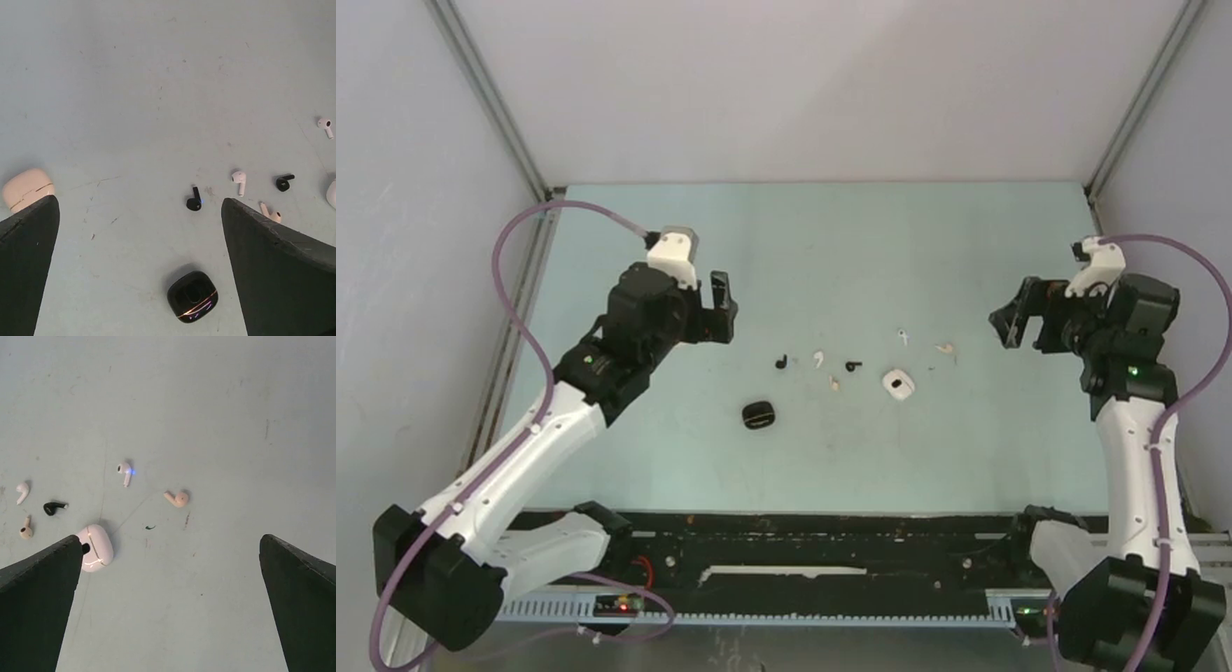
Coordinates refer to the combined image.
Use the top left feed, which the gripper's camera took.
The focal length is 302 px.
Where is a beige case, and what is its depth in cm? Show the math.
Pixel: (27, 189)
Edge pixels: (3, 200), (49, 177)
Span in pixels = √((49 − 3)² + (200 − 177)²) = 51 px
True span ≈ 5.5 cm
Distance from the camera = focal length × true span ÷ span in pixels = 302 × 5.5 ÷ 51 = 32.6 cm
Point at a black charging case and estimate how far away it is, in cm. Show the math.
Pixel: (192, 296)
Edge pixels: (172, 310), (212, 283)
Span in pixels = √((212 − 172)² + (310 − 283)²) = 48 px
True span ≈ 5.2 cm
Distance from the camera = focal length × true span ÷ span in pixels = 302 × 5.2 ÷ 48 = 32.7 cm
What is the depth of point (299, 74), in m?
0.445
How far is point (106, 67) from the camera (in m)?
0.410
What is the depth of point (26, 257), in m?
0.115
